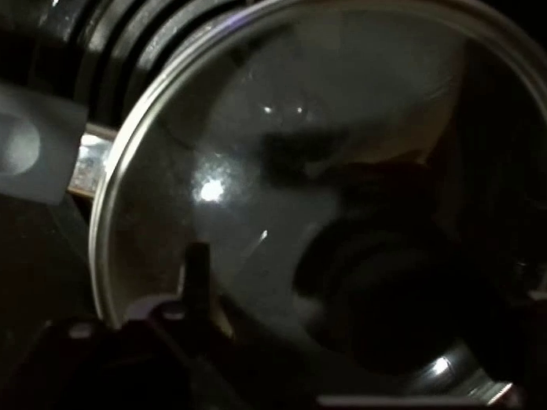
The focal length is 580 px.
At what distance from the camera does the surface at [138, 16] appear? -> 26.2 cm
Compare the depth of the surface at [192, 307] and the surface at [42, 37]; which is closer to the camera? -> The surface at [192, 307]
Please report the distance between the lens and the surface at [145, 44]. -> 26.8 cm
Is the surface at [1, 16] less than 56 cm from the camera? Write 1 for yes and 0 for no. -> 1
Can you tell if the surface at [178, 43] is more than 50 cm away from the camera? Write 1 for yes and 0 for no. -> 0
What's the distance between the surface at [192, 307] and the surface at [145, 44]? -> 17.9 cm
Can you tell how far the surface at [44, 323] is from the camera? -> 30.8 cm
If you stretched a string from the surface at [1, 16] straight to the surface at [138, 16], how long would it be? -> 6.3 cm
